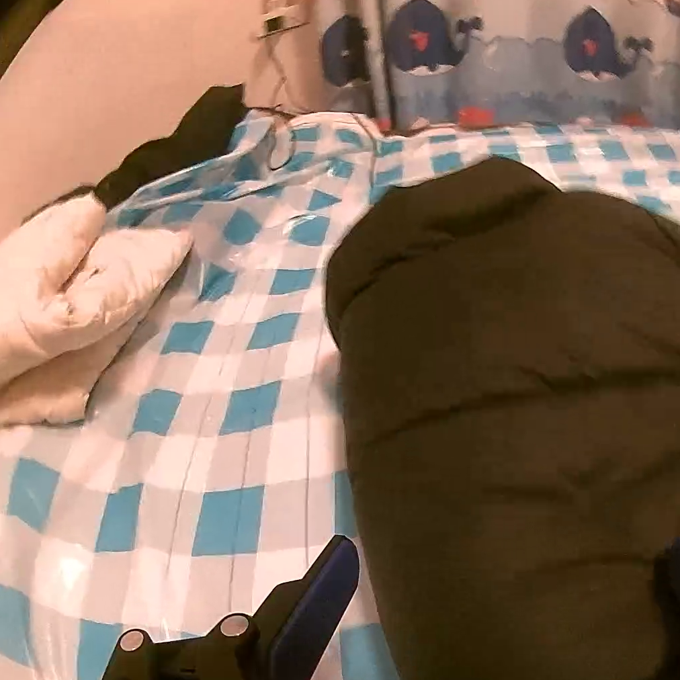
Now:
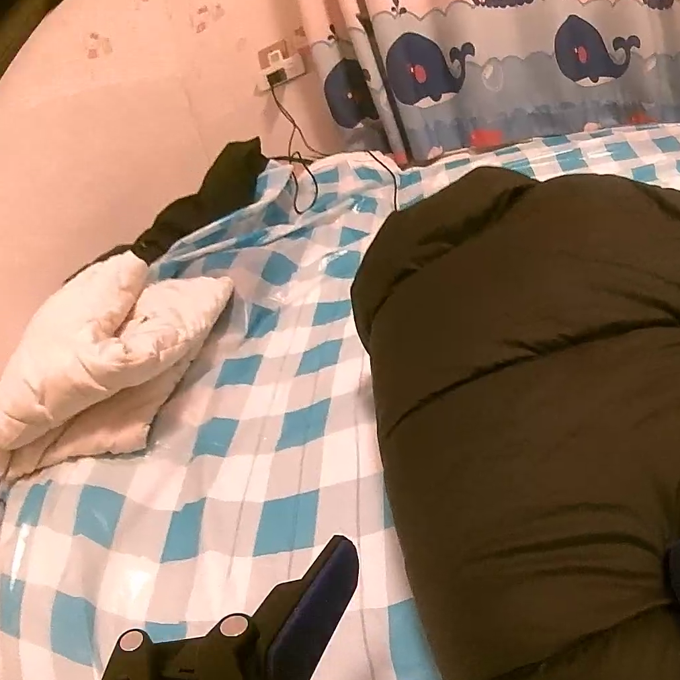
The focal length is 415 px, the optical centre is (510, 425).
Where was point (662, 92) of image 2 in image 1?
[664, 99]
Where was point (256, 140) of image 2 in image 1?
[240, 87]
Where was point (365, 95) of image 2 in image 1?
[361, 54]
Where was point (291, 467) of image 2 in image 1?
[235, 455]
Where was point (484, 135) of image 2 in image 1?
[474, 113]
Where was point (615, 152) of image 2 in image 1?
[607, 152]
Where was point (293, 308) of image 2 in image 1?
[252, 272]
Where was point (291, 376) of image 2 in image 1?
[242, 349]
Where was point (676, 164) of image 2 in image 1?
[668, 174]
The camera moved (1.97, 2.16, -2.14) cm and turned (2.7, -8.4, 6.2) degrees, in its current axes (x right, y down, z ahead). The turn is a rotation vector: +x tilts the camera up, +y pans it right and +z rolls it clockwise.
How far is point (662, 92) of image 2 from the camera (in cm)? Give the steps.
Same point in image 1: (664, 99)
Lens distortion: too large to triangulate
Depth ≈ 83.5 cm
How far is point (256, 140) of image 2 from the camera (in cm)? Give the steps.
Same point in image 1: (240, 87)
Lens distortion: too large to triangulate
Depth ≈ 54.2 cm
